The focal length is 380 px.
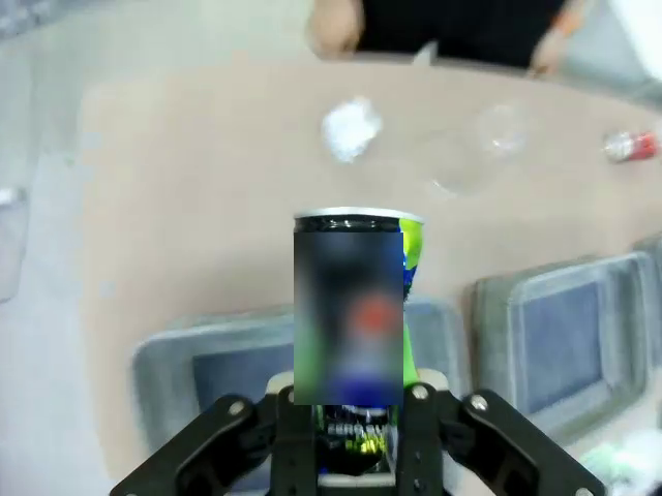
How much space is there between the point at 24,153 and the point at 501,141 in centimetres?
160.9

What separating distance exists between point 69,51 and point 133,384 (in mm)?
1678

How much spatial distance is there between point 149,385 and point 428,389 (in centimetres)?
29.0

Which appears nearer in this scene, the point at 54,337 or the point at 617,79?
the point at 54,337

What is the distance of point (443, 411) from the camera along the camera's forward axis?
0.102 m

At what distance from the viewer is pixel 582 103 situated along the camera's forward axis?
507 mm

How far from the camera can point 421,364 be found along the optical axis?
0.369 metres

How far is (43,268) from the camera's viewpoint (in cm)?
101.5

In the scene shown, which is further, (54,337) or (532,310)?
(54,337)

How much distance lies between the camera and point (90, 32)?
3.945 feet

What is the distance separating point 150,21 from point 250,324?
5.291 ft

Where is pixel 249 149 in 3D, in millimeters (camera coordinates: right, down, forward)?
(-91, -113, 391)

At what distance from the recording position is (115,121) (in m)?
0.364

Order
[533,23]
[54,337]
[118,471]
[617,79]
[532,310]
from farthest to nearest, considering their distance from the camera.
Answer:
1. [617,79]
2. [54,337]
3. [533,23]
4. [532,310]
5. [118,471]

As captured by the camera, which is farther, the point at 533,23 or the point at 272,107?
the point at 533,23

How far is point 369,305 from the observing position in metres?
0.117

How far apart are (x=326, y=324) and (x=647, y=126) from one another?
33.03 inches

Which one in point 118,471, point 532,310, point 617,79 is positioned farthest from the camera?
point 617,79

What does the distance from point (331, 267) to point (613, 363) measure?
56.4 cm

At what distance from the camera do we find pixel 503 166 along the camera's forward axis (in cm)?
45.3

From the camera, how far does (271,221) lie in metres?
0.387

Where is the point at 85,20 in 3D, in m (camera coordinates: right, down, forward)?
(-1.139, -1.071, 1.200)

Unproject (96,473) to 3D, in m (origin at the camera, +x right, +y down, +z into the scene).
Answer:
(-0.819, 0.761, 0.947)
